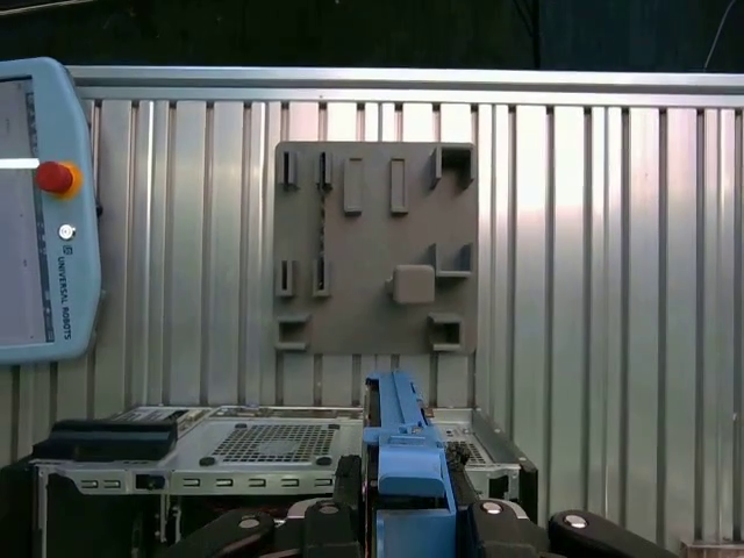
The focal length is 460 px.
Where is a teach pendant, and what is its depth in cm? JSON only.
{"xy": [34, 209], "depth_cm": 44.3}
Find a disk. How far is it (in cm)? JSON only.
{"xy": [401, 424], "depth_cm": 17.5}
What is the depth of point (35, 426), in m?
0.476
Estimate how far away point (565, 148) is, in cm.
47.6
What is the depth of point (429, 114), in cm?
47.7
